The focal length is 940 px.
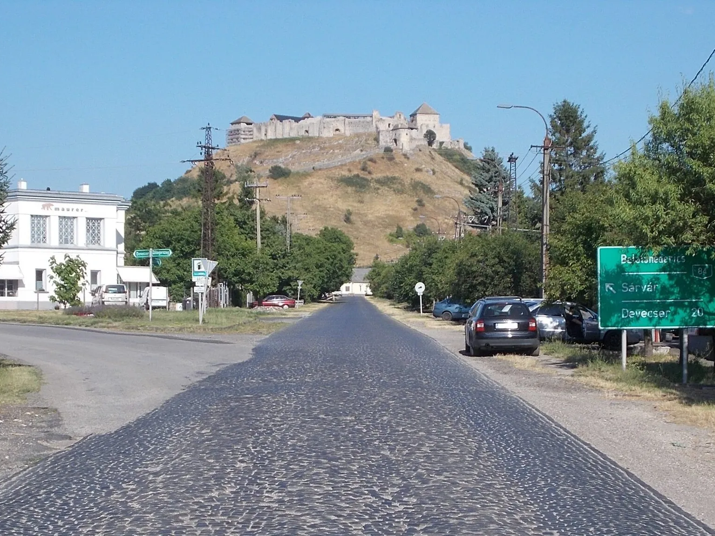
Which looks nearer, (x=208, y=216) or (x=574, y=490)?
(x=574, y=490)

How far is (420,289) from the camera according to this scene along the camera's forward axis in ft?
217

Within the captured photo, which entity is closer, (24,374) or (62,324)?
(24,374)

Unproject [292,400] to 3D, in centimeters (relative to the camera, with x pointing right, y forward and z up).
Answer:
(-106, 1530, -216)

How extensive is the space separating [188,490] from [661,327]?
13.2 m

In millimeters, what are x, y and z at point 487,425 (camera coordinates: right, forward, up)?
(1767, 12689, -2140)

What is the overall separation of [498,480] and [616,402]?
7.75 meters

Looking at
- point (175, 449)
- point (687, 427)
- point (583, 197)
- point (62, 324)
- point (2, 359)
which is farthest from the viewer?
point (62, 324)

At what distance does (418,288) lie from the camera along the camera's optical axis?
66.0 m

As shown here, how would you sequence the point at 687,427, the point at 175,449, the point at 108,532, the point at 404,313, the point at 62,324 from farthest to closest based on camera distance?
the point at 404,313 → the point at 62,324 → the point at 687,427 → the point at 175,449 → the point at 108,532

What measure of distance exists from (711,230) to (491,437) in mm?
8787

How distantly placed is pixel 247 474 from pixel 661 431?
631 cm

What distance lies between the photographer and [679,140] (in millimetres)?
18977

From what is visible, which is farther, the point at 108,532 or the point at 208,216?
the point at 208,216

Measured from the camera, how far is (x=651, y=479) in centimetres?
941

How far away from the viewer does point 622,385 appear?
1847 cm

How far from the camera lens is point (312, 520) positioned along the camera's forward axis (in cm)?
737

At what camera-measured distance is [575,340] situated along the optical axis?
32.4 meters

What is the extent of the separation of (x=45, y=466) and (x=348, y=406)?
17.3ft

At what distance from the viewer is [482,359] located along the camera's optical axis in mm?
26128

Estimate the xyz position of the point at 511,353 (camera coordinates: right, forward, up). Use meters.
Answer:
(4.57, 27.64, -2.53)

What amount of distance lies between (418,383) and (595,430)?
586 cm

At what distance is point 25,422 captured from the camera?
13652 mm
